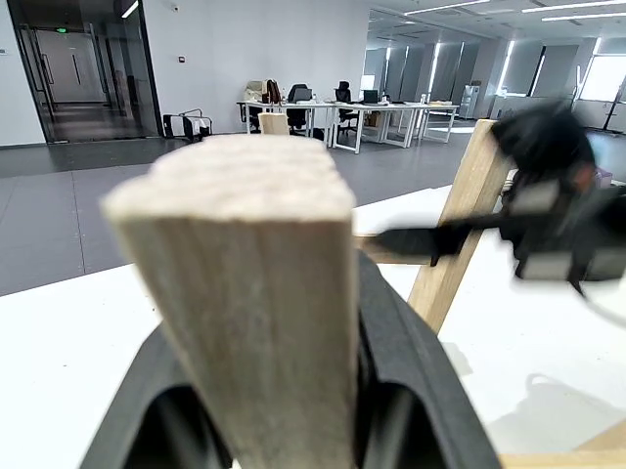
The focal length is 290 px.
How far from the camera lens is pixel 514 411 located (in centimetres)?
25.7

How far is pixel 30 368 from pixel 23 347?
0.04 meters

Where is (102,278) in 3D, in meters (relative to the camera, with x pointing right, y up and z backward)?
(-0.279, -0.042, -0.399)

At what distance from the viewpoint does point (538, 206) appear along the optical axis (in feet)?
0.58

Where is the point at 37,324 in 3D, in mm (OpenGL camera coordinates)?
(-298, -85, -323)

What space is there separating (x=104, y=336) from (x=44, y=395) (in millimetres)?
71

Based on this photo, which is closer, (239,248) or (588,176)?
(239,248)

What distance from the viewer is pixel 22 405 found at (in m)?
0.24

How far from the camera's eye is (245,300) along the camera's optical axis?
45mm

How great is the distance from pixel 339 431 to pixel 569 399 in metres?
0.33

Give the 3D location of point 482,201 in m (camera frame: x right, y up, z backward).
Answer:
(0.126, 0.034, -0.216)

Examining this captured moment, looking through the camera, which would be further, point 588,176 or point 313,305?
point 588,176

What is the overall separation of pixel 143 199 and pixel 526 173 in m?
0.21

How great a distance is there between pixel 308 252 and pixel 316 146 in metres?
0.03

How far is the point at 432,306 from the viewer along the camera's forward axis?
23.8 centimetres

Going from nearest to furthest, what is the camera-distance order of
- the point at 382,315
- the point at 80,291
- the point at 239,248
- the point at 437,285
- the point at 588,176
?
the point at 239,248 < the point at 382,315 < the point at 588,176 < the point at 437,285 < the point at 80,291

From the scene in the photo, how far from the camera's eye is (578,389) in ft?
0.92

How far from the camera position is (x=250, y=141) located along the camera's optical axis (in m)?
0.06

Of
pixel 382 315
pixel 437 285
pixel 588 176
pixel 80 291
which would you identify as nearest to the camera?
pixel 382 315

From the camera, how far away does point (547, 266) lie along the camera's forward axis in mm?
180

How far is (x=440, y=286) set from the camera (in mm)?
234

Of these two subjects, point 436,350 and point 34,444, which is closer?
point 436,350
